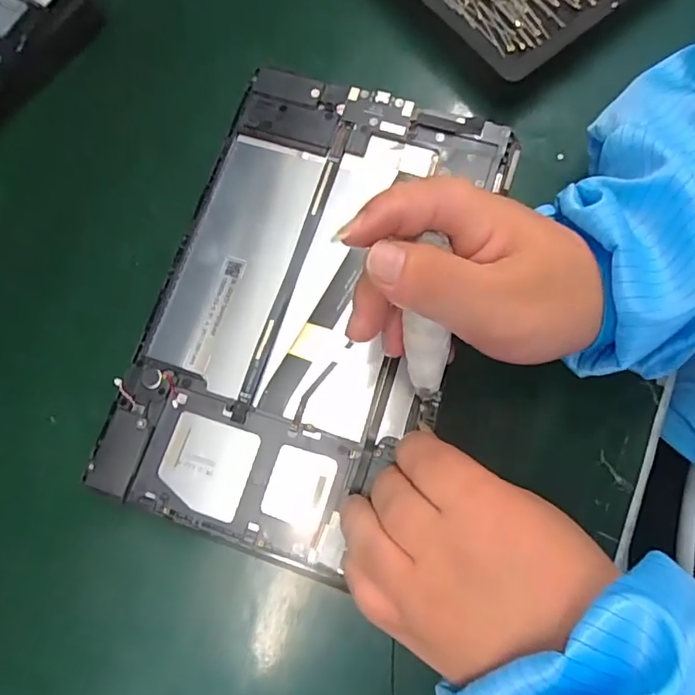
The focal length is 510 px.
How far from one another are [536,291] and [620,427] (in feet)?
0.413

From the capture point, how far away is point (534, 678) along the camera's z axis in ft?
0.485

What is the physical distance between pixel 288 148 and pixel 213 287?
8.7 cm

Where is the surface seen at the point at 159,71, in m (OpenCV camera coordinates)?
(-0.128, -0.188, 0.347)

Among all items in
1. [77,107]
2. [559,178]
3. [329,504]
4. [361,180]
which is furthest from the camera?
[77,107]

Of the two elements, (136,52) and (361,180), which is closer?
(361,180)

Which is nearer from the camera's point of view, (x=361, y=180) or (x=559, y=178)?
(x=361, y=180)

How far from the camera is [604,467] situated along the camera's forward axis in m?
0.258

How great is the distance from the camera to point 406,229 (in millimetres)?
177

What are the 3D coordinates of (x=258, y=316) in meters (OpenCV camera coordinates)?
(-0.045, -0.016, 0.255)

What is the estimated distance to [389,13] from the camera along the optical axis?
314 millimetres

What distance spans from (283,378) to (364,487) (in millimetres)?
65

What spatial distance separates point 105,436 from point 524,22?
32.7cm

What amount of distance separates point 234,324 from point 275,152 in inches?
3.85

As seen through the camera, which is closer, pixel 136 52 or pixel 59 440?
pixel 59 440

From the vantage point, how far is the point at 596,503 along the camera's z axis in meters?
0.254

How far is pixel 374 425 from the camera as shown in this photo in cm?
24.2

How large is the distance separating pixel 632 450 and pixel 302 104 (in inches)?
9.85

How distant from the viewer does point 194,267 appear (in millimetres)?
265

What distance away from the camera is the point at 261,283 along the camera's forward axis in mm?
260

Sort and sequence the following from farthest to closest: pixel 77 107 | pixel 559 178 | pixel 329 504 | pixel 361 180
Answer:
pixel 77 107, pixel 559 178, pixel 361 180, pixel 329 504

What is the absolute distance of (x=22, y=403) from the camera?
0.280m

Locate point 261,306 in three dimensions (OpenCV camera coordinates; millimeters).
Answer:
(-43, -21, 256)
